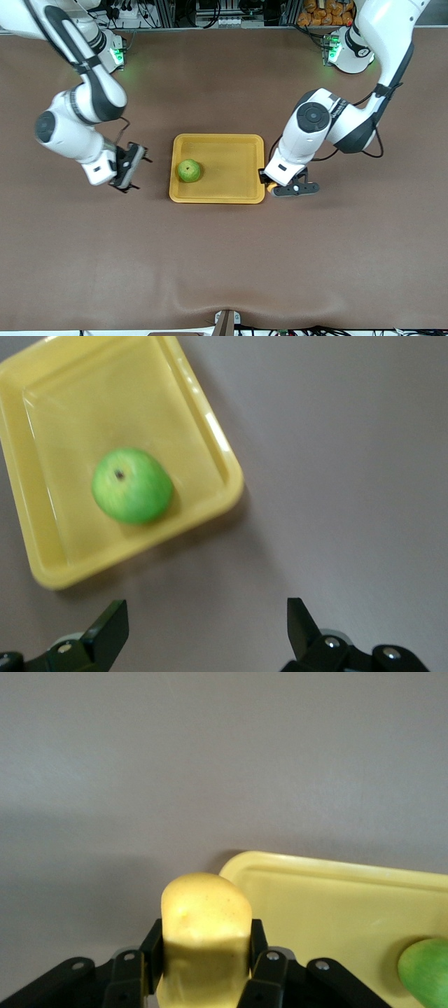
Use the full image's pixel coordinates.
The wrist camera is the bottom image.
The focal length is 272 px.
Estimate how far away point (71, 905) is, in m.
0.265
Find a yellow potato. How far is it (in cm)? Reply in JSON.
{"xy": [206, 931], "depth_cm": 13.0}
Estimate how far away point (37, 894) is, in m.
0.261
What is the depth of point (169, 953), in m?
0.133
